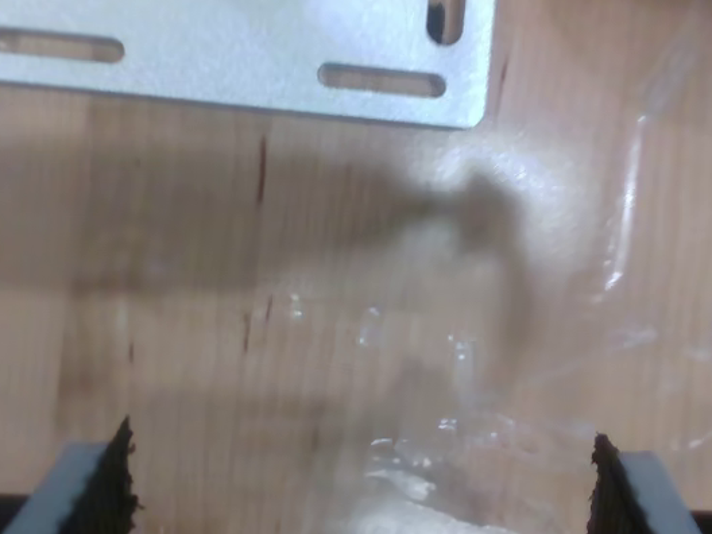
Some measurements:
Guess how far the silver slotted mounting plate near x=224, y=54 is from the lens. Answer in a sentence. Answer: It's 19.0 cm away.
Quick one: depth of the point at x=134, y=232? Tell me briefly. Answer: Maybe 19.6 cm.
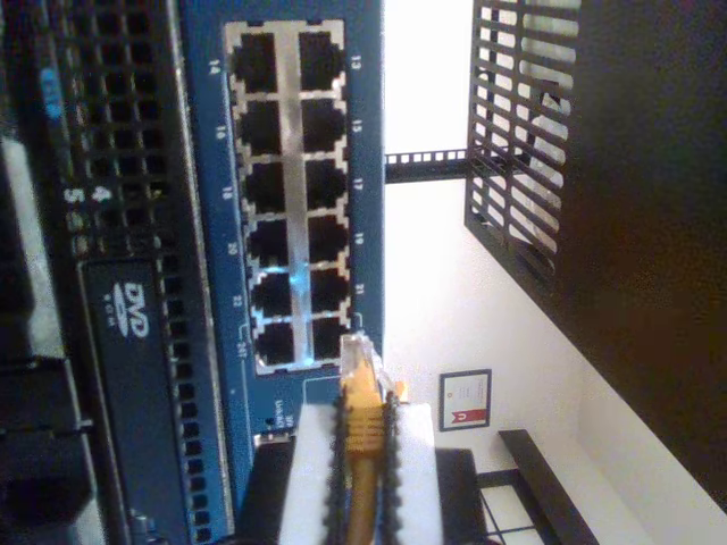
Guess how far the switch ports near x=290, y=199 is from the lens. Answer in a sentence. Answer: It's 17.0 cm away.
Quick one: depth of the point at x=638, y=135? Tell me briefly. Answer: Maybe 34.3 cm.
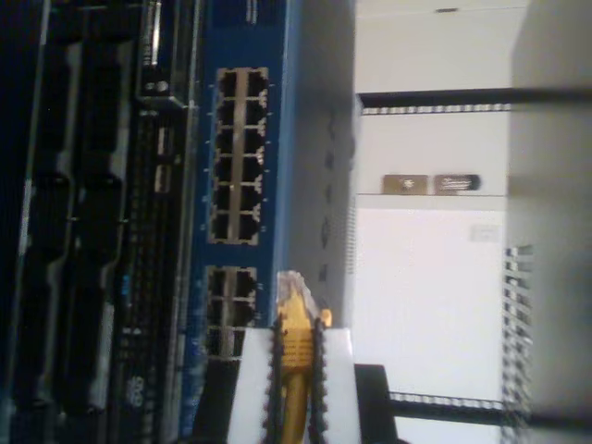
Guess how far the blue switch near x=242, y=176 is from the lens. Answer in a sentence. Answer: It's 28.4 cm away.
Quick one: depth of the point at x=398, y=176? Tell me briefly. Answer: Maybe 313.0 cm.
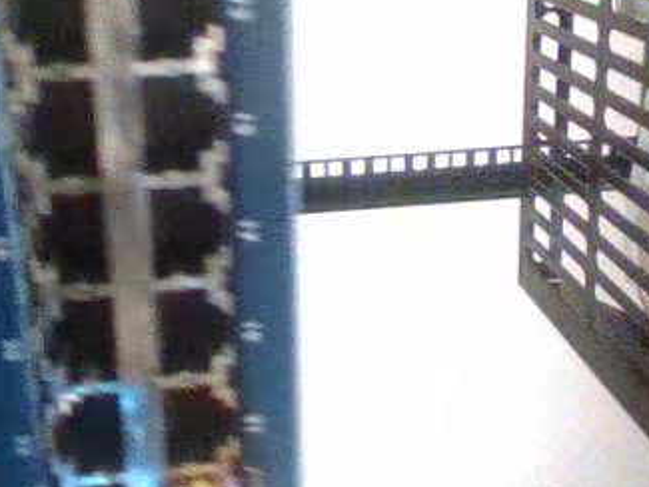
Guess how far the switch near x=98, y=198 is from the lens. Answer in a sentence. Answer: It's 15.8 cm away.
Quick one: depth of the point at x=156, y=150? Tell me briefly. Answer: Maybe 15.8 cm.
